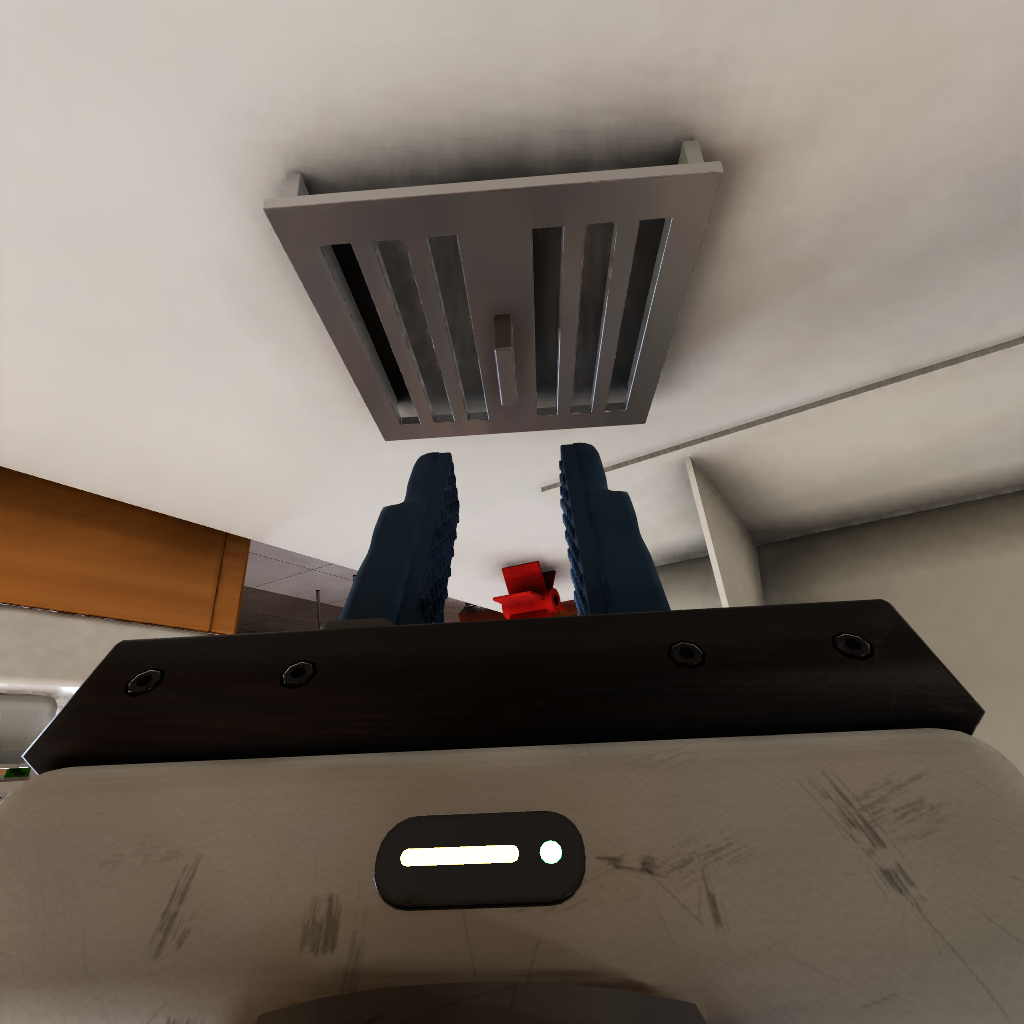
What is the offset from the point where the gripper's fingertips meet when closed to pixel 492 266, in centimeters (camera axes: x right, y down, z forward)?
(-0.4, -5.8, -1.0)

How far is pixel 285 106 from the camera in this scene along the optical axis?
0.130m

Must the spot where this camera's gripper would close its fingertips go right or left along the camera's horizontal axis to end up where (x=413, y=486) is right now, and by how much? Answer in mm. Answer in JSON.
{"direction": "left", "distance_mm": 24}

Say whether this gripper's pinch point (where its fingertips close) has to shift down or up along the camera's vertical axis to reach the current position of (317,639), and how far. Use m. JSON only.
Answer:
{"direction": "down", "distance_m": 0.028}

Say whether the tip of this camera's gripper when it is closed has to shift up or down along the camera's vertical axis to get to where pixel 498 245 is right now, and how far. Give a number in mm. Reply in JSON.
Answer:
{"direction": "up", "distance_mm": 61}

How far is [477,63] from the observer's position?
0.123 meters

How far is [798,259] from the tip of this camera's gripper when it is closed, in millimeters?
119

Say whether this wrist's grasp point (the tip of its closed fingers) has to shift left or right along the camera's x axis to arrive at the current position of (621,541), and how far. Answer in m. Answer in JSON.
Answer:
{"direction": "right", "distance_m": 0.024}

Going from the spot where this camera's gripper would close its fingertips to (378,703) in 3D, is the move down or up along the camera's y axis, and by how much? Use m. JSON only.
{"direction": "down", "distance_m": 0.034}

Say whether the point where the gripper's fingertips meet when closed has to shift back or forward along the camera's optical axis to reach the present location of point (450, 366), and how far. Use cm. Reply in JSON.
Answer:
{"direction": "forward", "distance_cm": 2.9}

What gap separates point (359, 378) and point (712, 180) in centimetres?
12.5

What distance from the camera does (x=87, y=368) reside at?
0.212 meters

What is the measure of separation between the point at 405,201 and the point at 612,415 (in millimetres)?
119

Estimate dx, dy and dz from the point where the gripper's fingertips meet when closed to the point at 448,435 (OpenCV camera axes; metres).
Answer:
(-0.026, -0.022, 0.071)

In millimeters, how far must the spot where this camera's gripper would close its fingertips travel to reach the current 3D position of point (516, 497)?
176

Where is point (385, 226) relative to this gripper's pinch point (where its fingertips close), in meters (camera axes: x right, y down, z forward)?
(-0.031, -0.063, -0.023)

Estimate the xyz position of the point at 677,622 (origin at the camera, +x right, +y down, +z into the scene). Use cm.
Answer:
(2.3, 1.5, 7.5)

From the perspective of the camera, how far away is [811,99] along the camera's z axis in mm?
133

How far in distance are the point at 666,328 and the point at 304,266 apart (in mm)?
111

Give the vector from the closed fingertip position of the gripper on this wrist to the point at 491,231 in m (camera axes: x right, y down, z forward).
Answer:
(-0.004, -0.063, -0.021)
